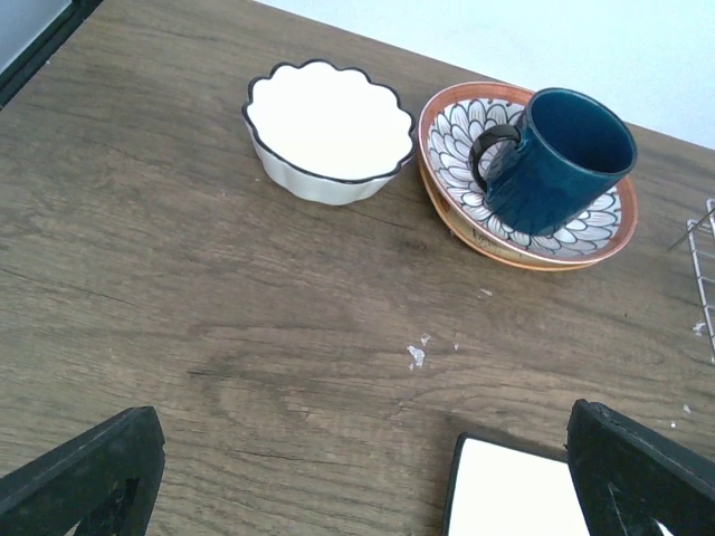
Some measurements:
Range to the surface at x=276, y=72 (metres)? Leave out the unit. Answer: 0.365
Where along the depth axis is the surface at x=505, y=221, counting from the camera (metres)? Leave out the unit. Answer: 0.368
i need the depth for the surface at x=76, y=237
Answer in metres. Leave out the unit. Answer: 0.296
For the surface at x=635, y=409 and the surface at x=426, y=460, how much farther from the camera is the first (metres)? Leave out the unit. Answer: 0.056
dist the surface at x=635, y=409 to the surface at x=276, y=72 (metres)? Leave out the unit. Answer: 0.394
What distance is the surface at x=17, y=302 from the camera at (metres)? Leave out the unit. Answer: 0.266
